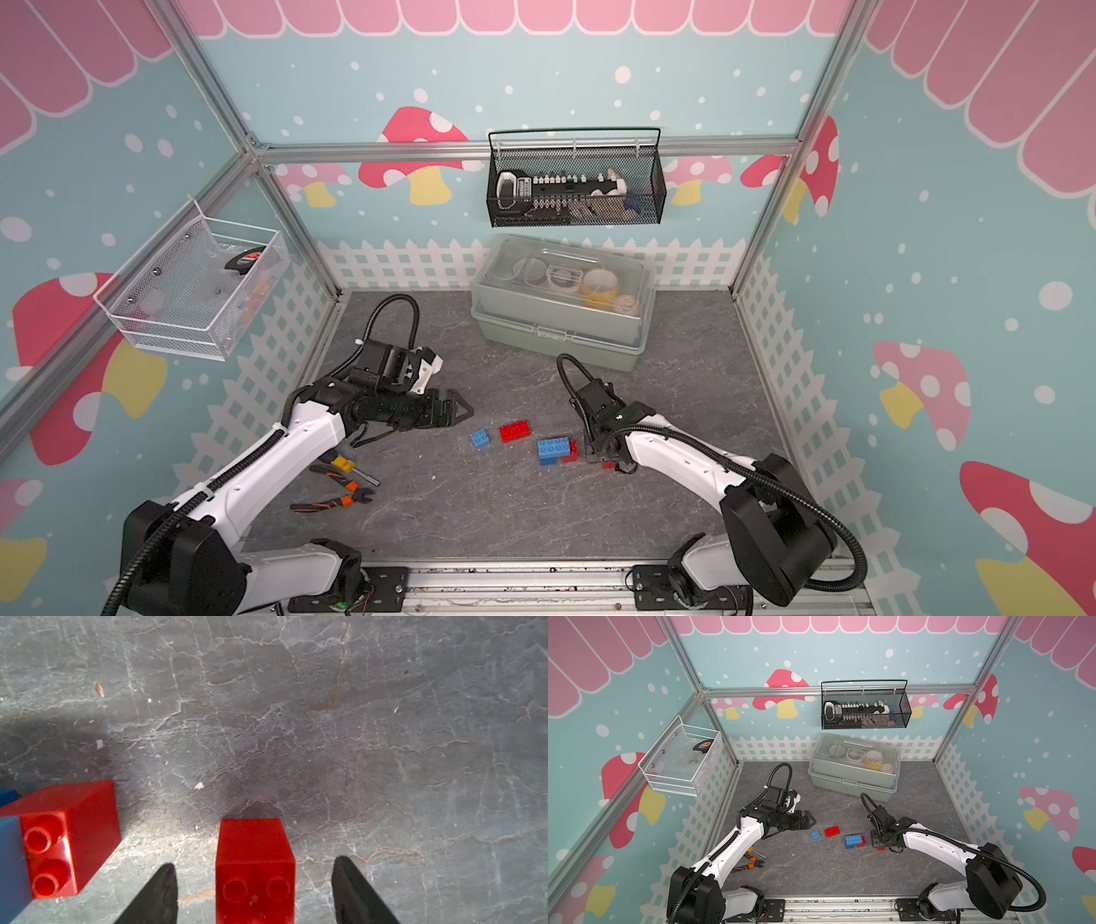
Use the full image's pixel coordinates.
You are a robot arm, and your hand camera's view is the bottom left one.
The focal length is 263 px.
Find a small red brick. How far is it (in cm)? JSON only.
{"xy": [255, 873], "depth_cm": 9.8}
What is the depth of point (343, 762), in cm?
14.1
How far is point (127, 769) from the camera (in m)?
0.134
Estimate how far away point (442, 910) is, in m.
0.154
